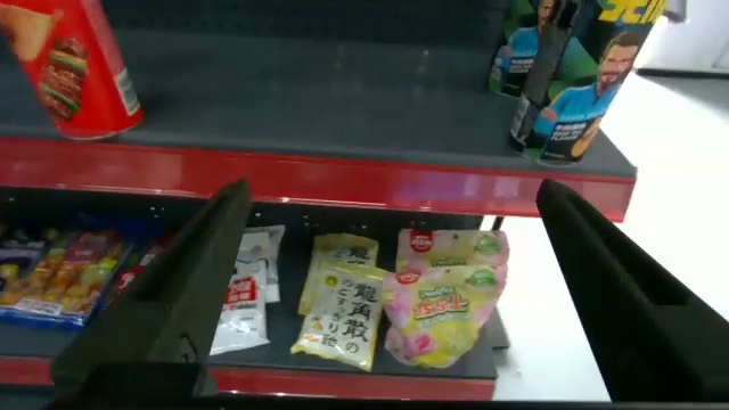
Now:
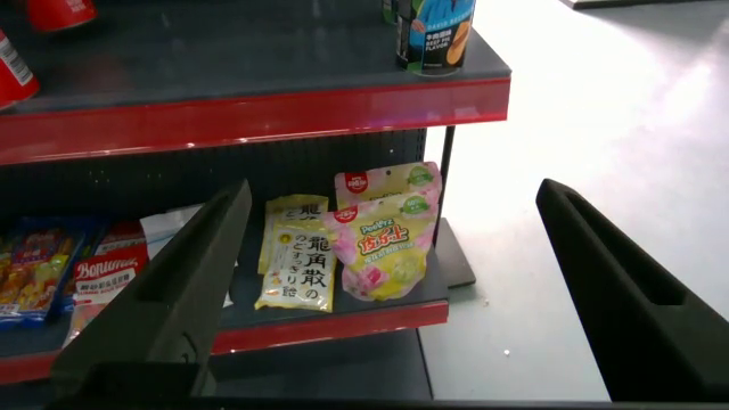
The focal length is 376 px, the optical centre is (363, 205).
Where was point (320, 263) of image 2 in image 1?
[364, 315]
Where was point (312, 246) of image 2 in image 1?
[358, 294]
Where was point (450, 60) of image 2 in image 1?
[574, 153]
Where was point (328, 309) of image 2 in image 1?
[367, 367]
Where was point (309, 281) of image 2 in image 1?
[350, 333]
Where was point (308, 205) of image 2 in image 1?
[357, 248]
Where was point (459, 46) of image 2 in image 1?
[587, 140]
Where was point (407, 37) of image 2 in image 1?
[532, 122]
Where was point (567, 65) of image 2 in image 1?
[628, 131]
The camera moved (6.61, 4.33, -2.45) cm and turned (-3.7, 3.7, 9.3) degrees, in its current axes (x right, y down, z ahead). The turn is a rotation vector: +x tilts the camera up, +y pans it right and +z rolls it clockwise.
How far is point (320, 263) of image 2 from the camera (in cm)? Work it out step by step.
Same point in image 1: (364, 315)
Lens distortion: small
Corrected for the turn = (364, 315) rotated by (3.7, -3.7, -9.3) degrees = (356, 290)
Shift in x = 356 - 320 = 36 px
Pixels from centre = 356 - 363 = -7 px
Depth = (focal length * move right - pixels from centre * move ahead) / shift = (376 * 6.61 - (-7) * (-2.45)) / 36 = (2485.36 - 17.15) / 36 = 2468.21 / 36 = 68.6 cm
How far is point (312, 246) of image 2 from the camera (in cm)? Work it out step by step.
Same point in image 1: (358, 294)
Lens distortion: small
Corrected for the turn = (358, 294) rotated by (3.7, -3.7, -9.3) degrees = (346, 271)
Shift in x = 346 - 312 = 34 px
Pixels from centre = 346 - 363 = -17 px
Depth = (focal length * move right - pixels from centre * move ahead) / shift = (376 * 6.61 - (-17) * (-2.45)) / 34 = (2485.36 - 41.65) / 34 = 2443.71 / 34 = 71.9 cm
